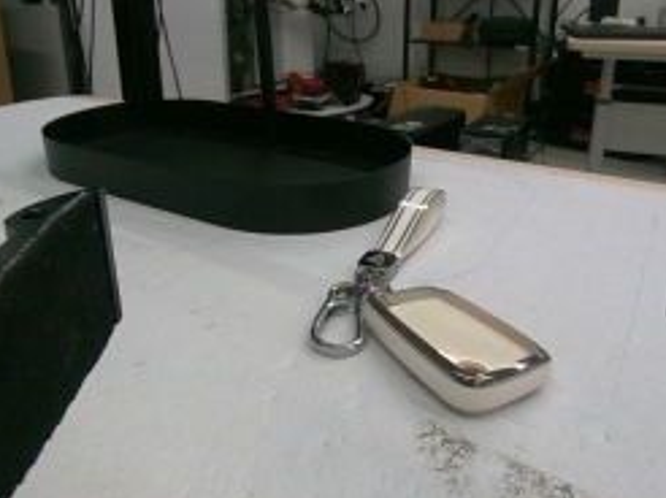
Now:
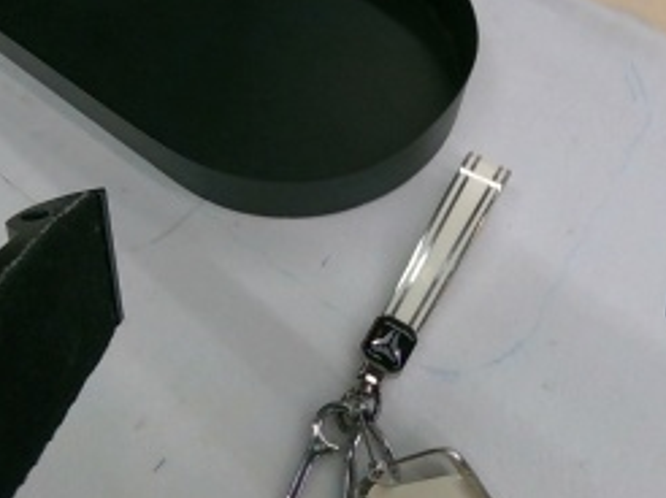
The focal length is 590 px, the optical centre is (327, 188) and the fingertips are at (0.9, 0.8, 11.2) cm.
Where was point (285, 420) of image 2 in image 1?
[306, 303]
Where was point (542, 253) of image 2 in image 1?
[478, 238]
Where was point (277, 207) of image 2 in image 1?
[290, 226]
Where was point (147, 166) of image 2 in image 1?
[196, 220]
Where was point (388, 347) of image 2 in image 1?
[378, 259]
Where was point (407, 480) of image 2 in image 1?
[404, 301]
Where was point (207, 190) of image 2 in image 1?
[239, 223]
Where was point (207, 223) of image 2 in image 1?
[240, 238]
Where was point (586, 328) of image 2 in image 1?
[516, 261]
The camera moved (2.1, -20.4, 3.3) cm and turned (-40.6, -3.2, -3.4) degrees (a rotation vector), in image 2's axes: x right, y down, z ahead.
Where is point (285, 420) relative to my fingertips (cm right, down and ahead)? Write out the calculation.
Match in image 1: (306, 303)
Lens distortion: small
Corrected for the turn = (306, 303) rotated by (40.6, 3.2, 3.4) degrees = (346, -147)
Shift in y = -147 - 420 = -567 px
Pixels from centre = -147 - 188 = -335 px
Depth = (focal length * move down - pixels from centre * move ahead) / shift = (590 * (-20.4) - (-335) * 3.3) / (-567) = (-12036 - (-1105.5)) / (-567) = -10930.5 / (-567) = 19.3 cm
Right of the camera = (x - centre x) * depth / focal length = (285 - 327) * 19.3 / 590 = -1.4 cm
Down from the camera = (y - centre y) * depth / focal length = (420 - 188) * 19.3 / 590 = 7.6 cm
From the fingertips = (right, down, depth) - fingertips = (-1.4, 7.6, 19.3) - (0.9, 0.8, 11.2) = (-2.3, 6.8, 8.1) cm
If I closed now, would that point be between the fingertips? no
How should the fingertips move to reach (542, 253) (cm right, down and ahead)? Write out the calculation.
Match in image 1: (478, 238)
Lens distortion: small
Corrected for the turn = (478, 238) rotated by (40.6, 3.2, 3.4) degrees = (564, -226)
Shift in y = -226 - 253 = -479 px
Pixels from centre = -226 - 188 = -414 px
Depth = (focal length * move down - pixels from centre * move ahead) / shift = (590 * (-20.4) - (-414) * 3.3) / (-479) = (-12036 - (-1366.2)) / (-479) = -10669.8 / (-479) = 22.3 cm
Right of the camera = (x - centre x) * depth / focal length = (542 - 327) * 22.3 / 590 = 8.1 cm
Down from the camera = (y - centre y) * depth / focal length = (253 - 188) * 22.3 / 590 = 2.5 cm
From the fingertips = (right, down, depth) - fingertips = (8.1, 2.5, 22.3) - (0.9, 0.8, 11.2) = (7.2, 1.7, 11.1) cm
If I closed now, would that point be between the fingertips? no
